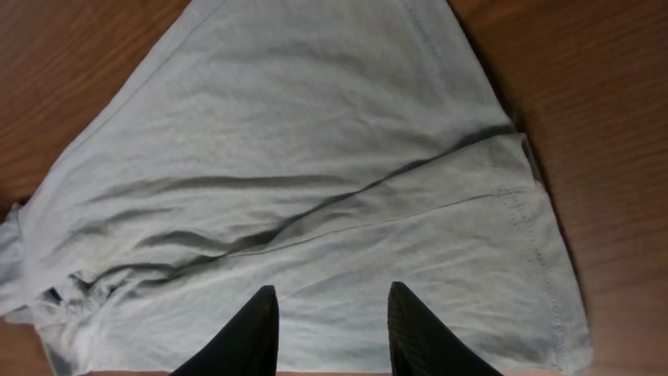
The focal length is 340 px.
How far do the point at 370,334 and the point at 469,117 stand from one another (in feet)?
0.623

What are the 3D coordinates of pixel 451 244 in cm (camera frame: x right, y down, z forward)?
(7.7, 3.7, 21.7)

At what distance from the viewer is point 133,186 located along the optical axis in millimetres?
306

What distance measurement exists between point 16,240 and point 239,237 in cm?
36.9

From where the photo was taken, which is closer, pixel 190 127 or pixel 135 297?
pixel 190 127

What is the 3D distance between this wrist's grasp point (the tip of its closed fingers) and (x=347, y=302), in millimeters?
186

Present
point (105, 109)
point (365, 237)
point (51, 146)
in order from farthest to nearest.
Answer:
point (51, 146) > point (105, 109) > point (365, 237)

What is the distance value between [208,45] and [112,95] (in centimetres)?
10.9

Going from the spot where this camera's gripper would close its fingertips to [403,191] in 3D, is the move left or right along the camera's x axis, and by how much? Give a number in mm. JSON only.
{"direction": "right", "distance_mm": 46}

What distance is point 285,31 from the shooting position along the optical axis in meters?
0.197

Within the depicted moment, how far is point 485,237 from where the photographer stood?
0.207 m

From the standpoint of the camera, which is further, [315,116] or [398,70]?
[315,116]

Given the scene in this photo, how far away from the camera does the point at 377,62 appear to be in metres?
0.187

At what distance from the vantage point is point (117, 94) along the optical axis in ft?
0.872

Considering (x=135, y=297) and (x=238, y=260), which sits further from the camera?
(x=135, y=297)

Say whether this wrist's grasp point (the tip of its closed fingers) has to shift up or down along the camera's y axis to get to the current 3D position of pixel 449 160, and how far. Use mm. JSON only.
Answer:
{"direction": "up", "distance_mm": 50}

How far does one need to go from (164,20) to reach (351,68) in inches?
5.24

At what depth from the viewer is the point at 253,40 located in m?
0.207

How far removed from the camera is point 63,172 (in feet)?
1.106

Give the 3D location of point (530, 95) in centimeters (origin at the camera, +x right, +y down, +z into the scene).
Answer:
(9.9, -4.5, 16.7)

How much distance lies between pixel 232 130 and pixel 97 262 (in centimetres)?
27.8

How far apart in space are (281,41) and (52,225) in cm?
37.2

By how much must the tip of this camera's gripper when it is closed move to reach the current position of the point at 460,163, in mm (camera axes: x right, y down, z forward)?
(74, -48, 98)

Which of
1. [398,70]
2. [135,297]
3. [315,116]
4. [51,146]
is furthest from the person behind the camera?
[135,297]

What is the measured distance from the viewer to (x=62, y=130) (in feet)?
1.015

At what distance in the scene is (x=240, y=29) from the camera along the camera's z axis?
20.7cm

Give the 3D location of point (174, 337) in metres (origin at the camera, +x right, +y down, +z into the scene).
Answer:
(-0.183, 0.178, 0.395)
